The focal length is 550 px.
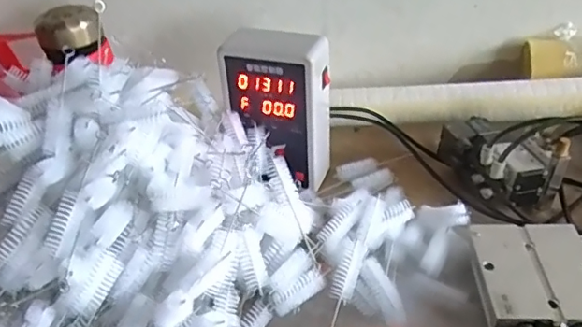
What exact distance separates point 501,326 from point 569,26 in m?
0.457

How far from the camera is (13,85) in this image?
0.551m

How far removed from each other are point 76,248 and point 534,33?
24.60 inches

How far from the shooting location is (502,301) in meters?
0.445

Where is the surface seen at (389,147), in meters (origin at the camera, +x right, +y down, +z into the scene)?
(0.139, -0.023, 0.767)

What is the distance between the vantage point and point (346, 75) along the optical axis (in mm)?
767

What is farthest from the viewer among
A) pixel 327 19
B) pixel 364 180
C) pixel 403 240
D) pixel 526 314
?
pixel 327 19

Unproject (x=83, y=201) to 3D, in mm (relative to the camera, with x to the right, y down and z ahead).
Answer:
(-158, 29, 415)

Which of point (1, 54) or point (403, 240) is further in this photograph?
point (1, 54)

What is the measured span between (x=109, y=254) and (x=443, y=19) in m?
0.527

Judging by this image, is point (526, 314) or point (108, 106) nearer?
point (526, 314)

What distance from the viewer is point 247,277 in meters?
0.452

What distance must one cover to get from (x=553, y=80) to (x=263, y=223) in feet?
1.367

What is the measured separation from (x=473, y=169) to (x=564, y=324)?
0.232 metres

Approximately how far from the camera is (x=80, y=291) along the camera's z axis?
41.2cm

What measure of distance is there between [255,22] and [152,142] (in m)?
0.327

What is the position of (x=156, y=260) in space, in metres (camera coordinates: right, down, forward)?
(-0.106, 0.077, 0.432)

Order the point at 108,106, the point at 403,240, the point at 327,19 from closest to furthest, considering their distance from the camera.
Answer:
the point at 108,106
the point at 403,240
the point at 327,19

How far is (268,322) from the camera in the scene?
48.4 centimetres

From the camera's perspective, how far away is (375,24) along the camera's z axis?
0.732 m

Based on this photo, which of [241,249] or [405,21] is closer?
[241,249]

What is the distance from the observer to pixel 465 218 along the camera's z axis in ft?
1.732

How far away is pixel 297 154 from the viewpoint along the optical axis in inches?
24.44
